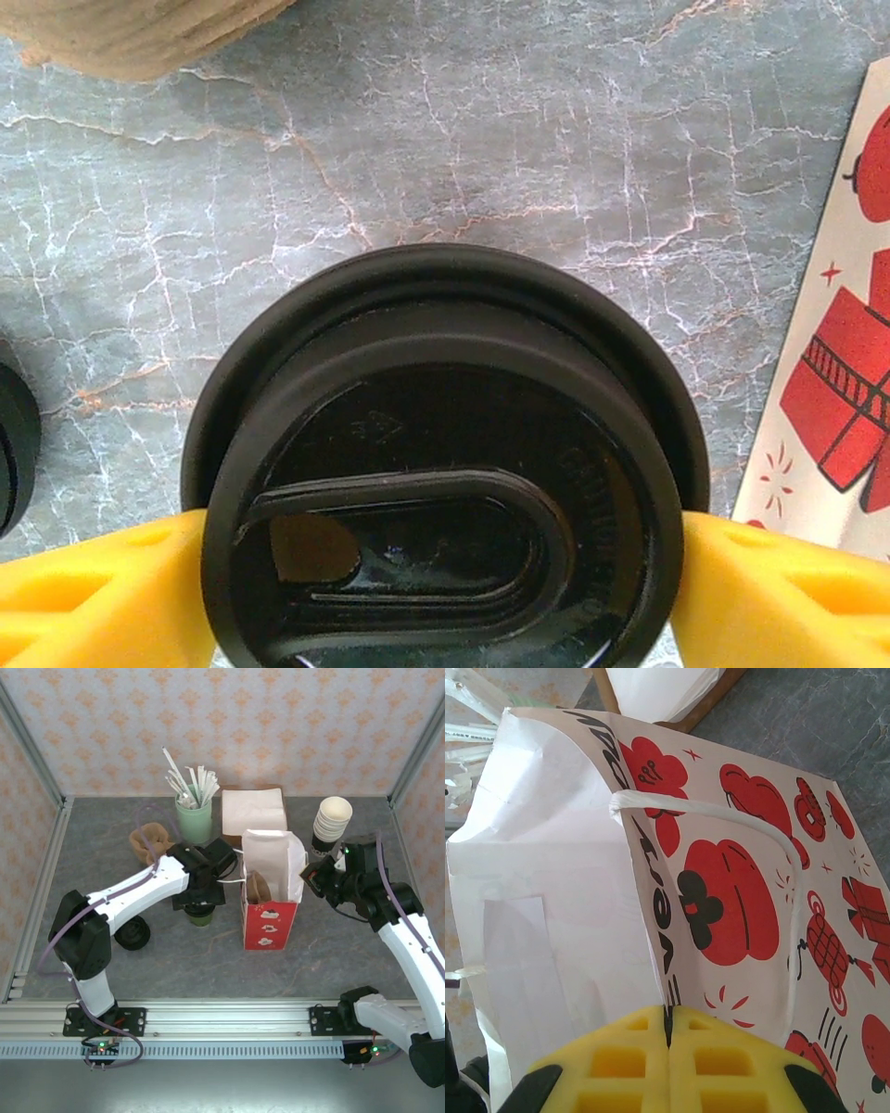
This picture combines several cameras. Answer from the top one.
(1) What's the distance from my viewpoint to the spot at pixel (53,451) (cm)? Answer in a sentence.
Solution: The z-distance from the camera to the spot at pixel (53,451) is 21.1 cm.
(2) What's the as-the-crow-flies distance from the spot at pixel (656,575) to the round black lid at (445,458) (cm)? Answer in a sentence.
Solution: From the spot at pixel (656,575) to the round black lid at (445,458) it is 3.7 cm.
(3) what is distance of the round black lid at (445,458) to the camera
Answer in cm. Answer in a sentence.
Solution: Measured from the camera, the round black lid at (445,458) is 8.2 cm away.
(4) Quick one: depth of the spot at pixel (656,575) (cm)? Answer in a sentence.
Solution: The spot at pixel (656,575) is at a depth of 8.3 cm.
